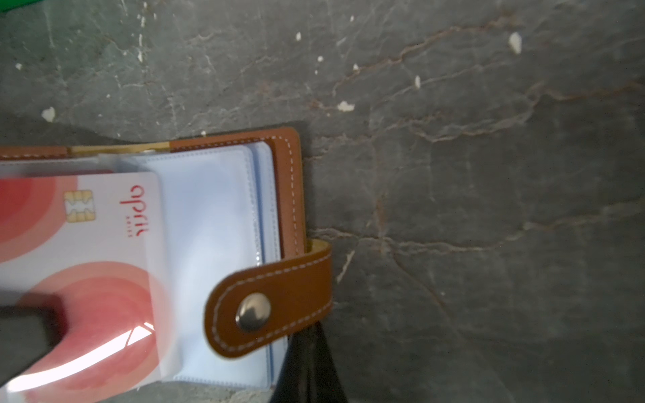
- point (424, 204) distance from the card holder seen at (289, 195): 52 mm.
- straight-line distance point (545, 60) to point (376, 87): 55 mm.
- the card holder seen at (289, 195) z-depth: 87 mm.
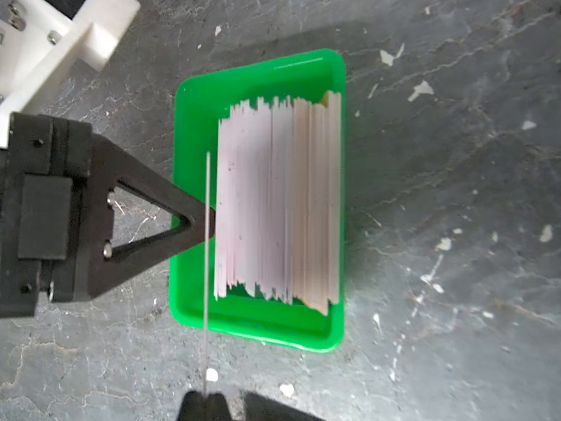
- the credit cards seen at (275, 202) distance from the green tray seen at (256, 326): 60 mm.
- straight-line distance point (157, 365) to point (380, 165): 193 mm.
- point (260, 176) z-depth: 177 mm.
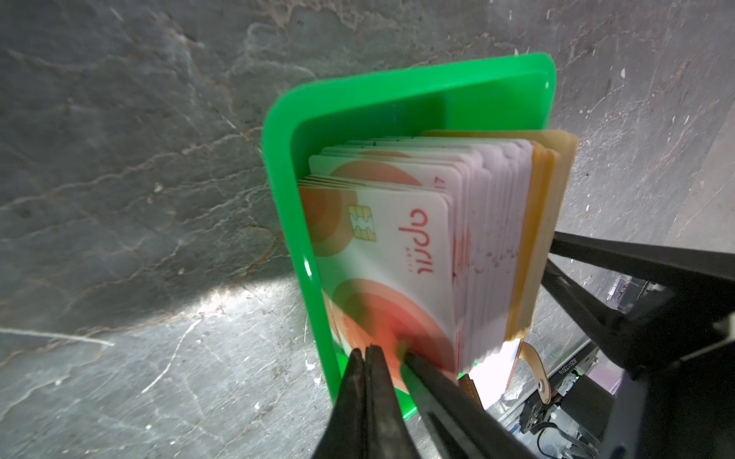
- point (229, 313) distance from point (116, 87): 76 mm.
- straight-line distance point (76, 100) to point (626, 370): 232 mm.
- point (311, 29) z-depth: 82 mm.
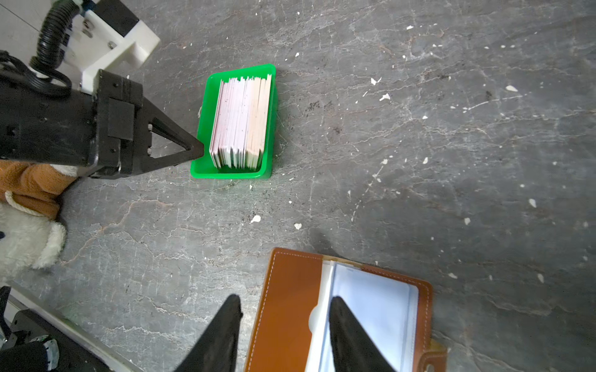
- point (370, 280) distance from the table seen at (419, 161): 121 mm.
- straight-line distance point (464, 222) to point (422, 354): 112 mm.
- the table seen at (419, 161) z-depth: 211 mm.
